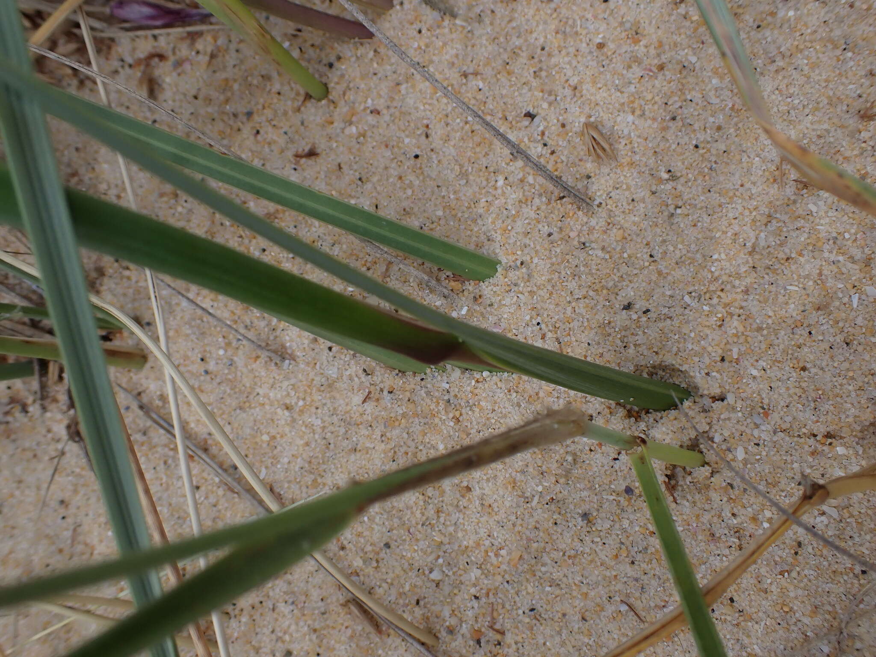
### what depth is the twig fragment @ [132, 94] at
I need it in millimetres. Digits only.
116

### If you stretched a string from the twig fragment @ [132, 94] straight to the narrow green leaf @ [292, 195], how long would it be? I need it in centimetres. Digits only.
3.9

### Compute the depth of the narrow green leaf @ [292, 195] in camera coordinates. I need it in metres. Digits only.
0.103

